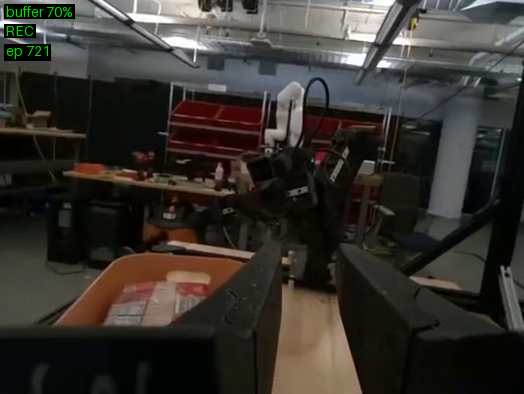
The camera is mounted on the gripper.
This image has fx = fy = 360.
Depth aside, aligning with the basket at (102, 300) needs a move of 21.2 centimetres to the left and 19.2 centimetres down.
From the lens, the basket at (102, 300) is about 40.3 centimetres away.
